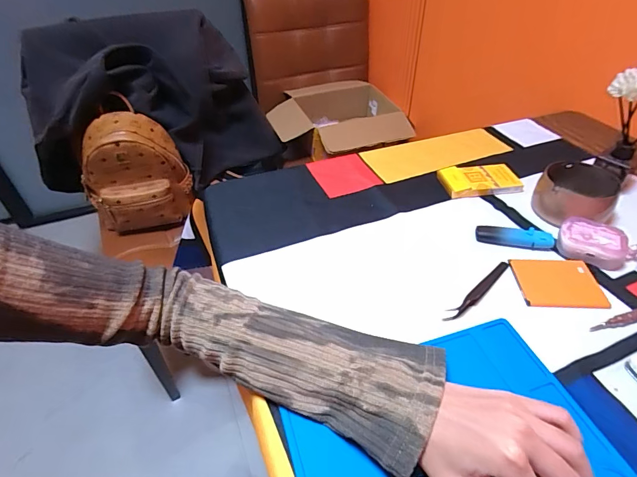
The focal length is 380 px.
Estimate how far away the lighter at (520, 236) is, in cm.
45.0
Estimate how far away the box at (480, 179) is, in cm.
53.9
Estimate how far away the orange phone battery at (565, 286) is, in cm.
41.1
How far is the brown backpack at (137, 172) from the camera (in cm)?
87.6
